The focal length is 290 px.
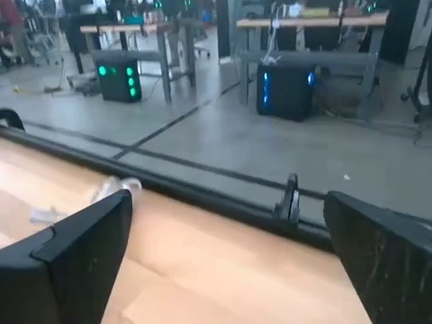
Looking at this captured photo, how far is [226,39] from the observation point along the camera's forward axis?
395.9cm

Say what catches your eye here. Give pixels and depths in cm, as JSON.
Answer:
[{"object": "black rail", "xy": [207, 194], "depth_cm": 36.0}]

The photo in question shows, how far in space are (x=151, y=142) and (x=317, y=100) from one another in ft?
5.549

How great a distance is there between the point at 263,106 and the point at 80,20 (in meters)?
2.411

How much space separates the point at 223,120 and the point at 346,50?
3.985 feet

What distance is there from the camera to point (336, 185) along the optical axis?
66.00 inches

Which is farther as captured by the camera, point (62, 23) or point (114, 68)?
point (62, 23)

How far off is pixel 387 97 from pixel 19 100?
414.6 cm

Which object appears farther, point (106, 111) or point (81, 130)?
point (106, 111)

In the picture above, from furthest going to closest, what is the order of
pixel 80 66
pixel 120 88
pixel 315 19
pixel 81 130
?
pixel 80 66 → pixel 120 88 → pixel 81 130 → pixel 315 19

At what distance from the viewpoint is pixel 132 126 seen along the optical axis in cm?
263.2

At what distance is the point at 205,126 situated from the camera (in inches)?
99.26

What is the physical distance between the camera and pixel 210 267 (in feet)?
0.902

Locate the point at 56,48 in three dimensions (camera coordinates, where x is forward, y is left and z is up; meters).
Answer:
(3.984, 2.260, 1.606)

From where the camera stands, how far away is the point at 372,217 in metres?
0.086

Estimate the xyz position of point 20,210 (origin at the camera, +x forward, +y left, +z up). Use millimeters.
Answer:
(360, 254, -64)

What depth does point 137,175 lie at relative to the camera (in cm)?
40.6

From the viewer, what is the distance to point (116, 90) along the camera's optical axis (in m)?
3.256
